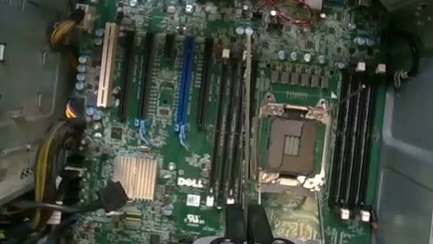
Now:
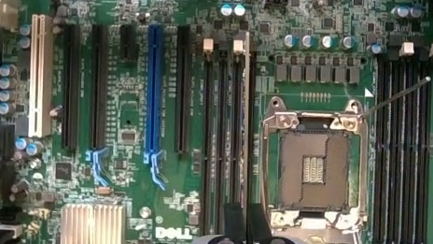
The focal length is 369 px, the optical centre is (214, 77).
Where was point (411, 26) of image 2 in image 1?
[366, 51]
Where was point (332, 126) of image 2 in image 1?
[307, 116]
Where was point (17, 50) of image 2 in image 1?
[91, 45]
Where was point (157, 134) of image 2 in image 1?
[185, 112]
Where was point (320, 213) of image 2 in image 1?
[294, 176]
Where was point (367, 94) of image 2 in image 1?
[332, 96]
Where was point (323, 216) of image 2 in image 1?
[295, 178]
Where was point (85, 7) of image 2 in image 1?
[141, 20]
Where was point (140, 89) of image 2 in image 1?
[175, 80]
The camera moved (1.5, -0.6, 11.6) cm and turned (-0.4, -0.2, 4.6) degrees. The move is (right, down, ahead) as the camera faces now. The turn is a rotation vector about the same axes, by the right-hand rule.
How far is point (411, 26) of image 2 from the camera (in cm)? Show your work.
In image 1: (366, 51)
Lens distortion: small
Without the rotation = (366, 51) rotated by (0.4, 0.2, -4.6) degrees = (365, 36)
Shift in x = 365 − 411 = -46 px
Pixels from centre = 365 − 214 = 151 px
Depth = (focal length × move right − pixels from centre × move ahead) / shift = (369 × 1.5 − 151 × 11.6) / (-46) = (553.5 − 1751.6) / (-46) = -1198.1 / (-46) = 26.0 cm
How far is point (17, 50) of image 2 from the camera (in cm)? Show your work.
In image 1: (91, 45)
Lens distortion: small
Without the rotation = (91, 45) rotated by (0.4, 0.2, -4.6) degrees = (90, 52)
Shift in x = 90 − 17 = 73 px
Pixels from centre = 90 − 214 = -124 px
Depth = (focal length × move right − pixels from centre × move ahead) / shift = (369 × 1.5 − (-124) × 11.6) / 73 = (553.5 − (-1438.4)) / 73 = 1991.9 / 73 = 27.3 cm
